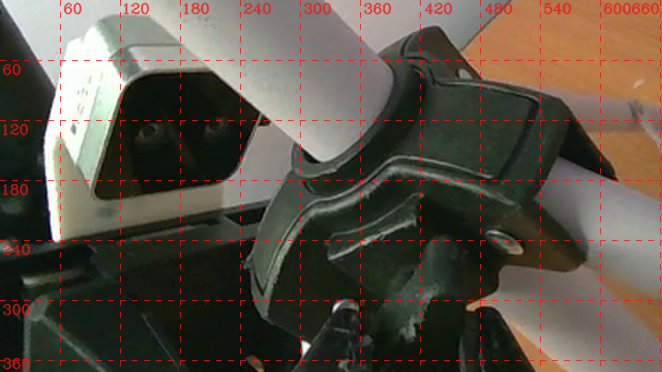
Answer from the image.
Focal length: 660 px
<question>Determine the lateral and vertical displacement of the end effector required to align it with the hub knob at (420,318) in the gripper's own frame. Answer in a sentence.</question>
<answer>Adjust 0.0 cm to the right and 1.0 cm up.</answer>
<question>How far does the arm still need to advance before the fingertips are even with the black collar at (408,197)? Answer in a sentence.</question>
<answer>The black collar at (408,197) is 0.8 cm ahead.</answer>
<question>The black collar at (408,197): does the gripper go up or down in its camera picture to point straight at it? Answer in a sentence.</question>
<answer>Move up in the image.</answer>
